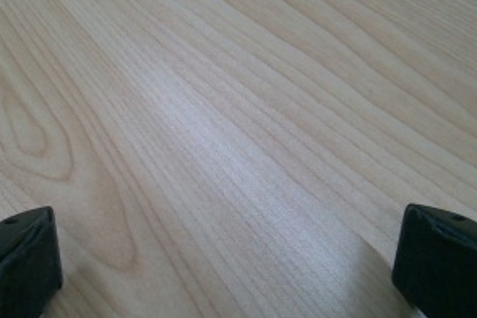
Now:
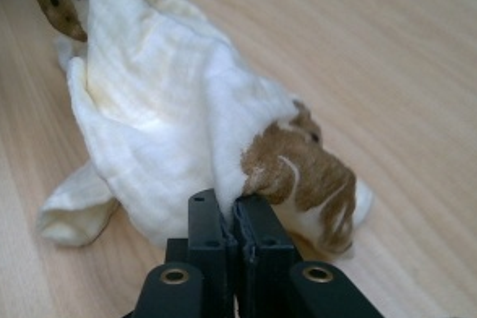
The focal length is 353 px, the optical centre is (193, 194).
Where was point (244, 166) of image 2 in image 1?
out of view
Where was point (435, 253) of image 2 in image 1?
[391, 72]
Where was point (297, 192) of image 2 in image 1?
out of view
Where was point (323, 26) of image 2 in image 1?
out of view
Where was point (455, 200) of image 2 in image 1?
[406, 19]
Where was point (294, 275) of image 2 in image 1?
on the gripper
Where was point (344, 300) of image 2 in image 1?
on the gripper
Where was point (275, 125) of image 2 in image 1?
out of view
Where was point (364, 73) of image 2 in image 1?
out of view
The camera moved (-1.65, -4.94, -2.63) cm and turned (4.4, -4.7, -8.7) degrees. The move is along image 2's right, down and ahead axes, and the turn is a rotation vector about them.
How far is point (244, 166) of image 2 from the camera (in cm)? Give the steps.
Match in image 1: out of view, so can't triangulate
Depth by eye ≈ 9.8 cm
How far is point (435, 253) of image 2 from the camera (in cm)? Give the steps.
Match in image 1: (391, 72)
Lens distortion: small
With the camera's turn undone = (391, 72) rotated by (-4.4, 4.7, 8.7) degrees = (441, 130)
Disparity in y = 130 − 253 = -123 px
Pixels from centre = 130 − 194 = -64 px
Depth = (focal length × move down − pixels from centre × move ahead) ÷ disparity = (353 × (-4.94) − (-64) × (-2.63)) ÷ (-123) = (-1743.82 − 168.32) ÷ (-123) = -1912.14 ÷ (-123) = 15.5 cm
